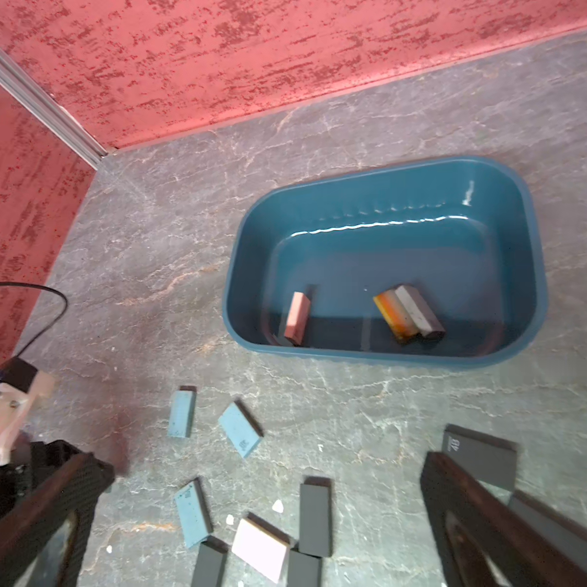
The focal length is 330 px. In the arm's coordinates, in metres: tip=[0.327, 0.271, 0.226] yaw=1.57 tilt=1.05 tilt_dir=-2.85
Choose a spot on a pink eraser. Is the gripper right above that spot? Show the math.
Pink eraser: pixel (297, 315)
Going straight down, the gripper lands at: (381, 484)
Gap right in the picture: about -0.051 m
Gap up in the picture: about 0.134 m
Picture right, in the arm's axes = (cos(yaw), sin(yaw)) = (cos(1.57), sin(1.57)) = (0.001, 1.000)
Picture up, in the arm's axes = (-sin(yaw), cos(yaw)) = (-1.000, 0.001)
Move = gap right * picture right + gap up * picture up = -0.051 * (0.001, 1.000) + 0.134 * (-1.000, 0.001) = (-0.134, -0.051) m
Target = tip + move = (0.327, 0.271) + (-0.134, -0.051) = (0.193, 0.220) m
Distance to move = sqrt((-0.134)^2 + (-0.051)^2) = 0.143 m
Lined up (within 0.02 m)? 0.143 >= 0.02, so no
